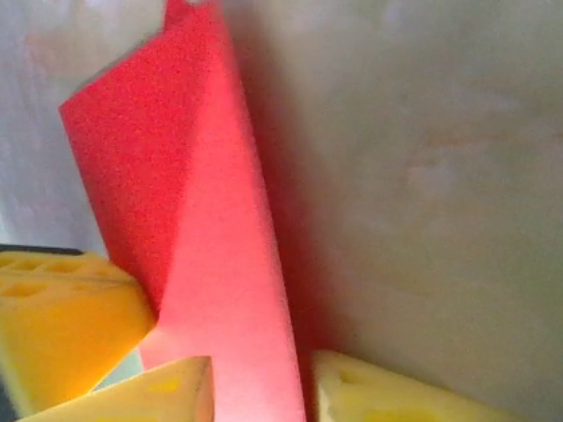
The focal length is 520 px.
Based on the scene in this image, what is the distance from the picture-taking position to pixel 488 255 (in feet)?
0.212

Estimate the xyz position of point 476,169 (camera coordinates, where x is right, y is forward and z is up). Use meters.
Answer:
(0.023, 0.062, 0.005)

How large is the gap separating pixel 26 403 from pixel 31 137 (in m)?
0.112

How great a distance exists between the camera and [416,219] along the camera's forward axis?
0.071 meters

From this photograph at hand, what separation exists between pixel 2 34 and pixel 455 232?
184mm

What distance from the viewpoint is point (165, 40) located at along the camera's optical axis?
0.095m

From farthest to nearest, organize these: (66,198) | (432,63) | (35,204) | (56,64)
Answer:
(35,204), (66,198), (56,64), (432,63)

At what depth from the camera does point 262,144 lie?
3.52 inches

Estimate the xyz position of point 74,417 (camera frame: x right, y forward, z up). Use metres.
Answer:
(-0.028, 0.070, -0.028)

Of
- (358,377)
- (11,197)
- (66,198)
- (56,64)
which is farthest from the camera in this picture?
(11,197)

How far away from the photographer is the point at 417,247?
7.3 cm

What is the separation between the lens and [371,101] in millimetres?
69

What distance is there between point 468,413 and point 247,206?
0.151 feet

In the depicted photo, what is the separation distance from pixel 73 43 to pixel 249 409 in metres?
0.104

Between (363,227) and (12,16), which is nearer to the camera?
(363,227)

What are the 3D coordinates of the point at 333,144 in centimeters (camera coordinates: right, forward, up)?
(0.8, 7.7, 1.0)

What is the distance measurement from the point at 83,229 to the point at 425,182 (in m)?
0.145

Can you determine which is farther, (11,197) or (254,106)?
(11,197)

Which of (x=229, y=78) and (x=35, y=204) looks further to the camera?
(x=35, y=204)

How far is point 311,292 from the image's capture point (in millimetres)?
94

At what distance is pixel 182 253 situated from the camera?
0.116 m

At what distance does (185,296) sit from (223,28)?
0.209 ft

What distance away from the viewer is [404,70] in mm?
64
